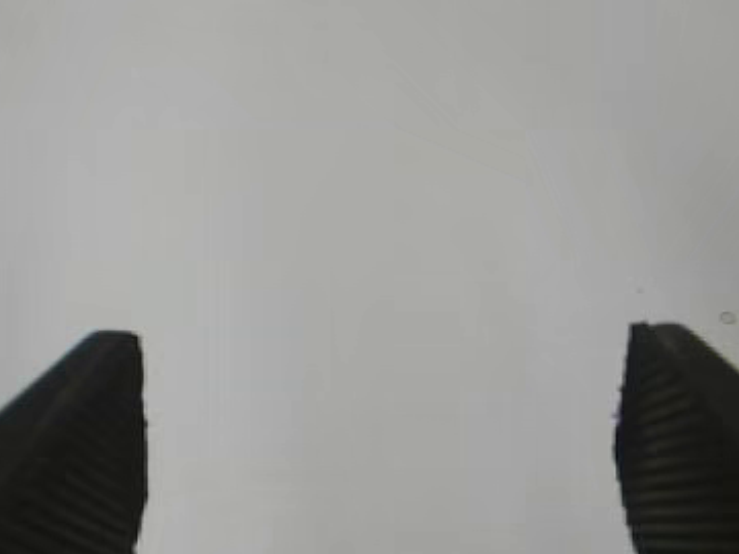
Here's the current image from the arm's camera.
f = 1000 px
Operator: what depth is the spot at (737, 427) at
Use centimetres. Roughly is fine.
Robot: Roughly 9 centimetres from the viewpoint.
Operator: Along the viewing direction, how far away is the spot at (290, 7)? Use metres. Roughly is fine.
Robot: The camera is 0.47 metres from the spot at (290, 7).
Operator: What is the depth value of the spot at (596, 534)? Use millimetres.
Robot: 349 millimetres.
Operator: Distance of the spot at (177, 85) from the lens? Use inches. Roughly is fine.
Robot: It's about 17 inches away.
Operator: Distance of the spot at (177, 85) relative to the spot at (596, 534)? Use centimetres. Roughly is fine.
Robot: It's about 25 centimetres.
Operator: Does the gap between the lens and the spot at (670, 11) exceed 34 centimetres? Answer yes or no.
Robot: yes
